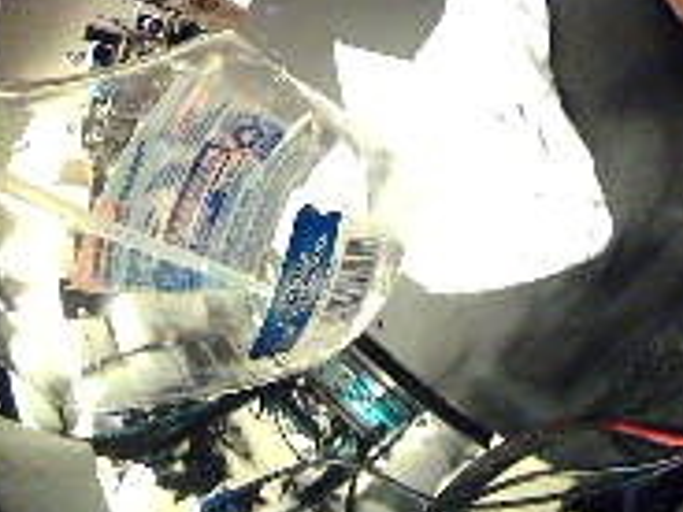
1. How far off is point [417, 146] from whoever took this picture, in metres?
0.275
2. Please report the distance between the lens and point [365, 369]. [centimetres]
53.3
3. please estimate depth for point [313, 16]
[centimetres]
36.2
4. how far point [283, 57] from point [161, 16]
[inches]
159.1
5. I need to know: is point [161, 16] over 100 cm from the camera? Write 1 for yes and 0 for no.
1
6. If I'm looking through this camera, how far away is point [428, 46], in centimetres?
24.4
